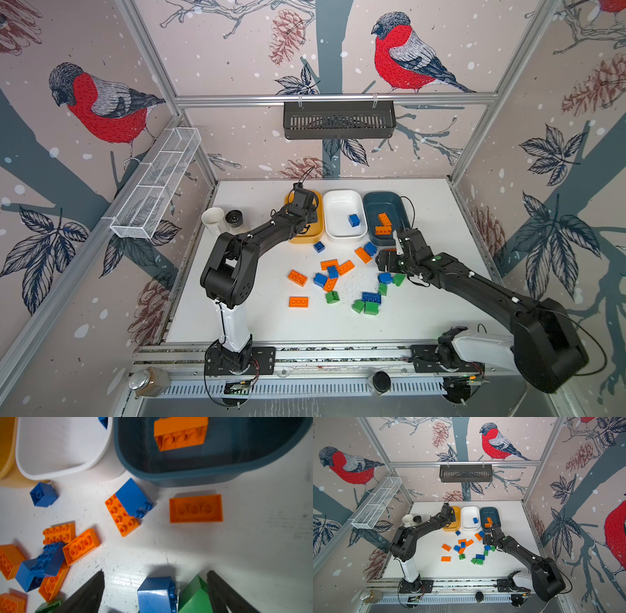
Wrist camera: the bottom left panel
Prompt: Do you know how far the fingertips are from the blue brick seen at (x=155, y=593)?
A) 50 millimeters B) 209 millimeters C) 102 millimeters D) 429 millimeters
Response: A)

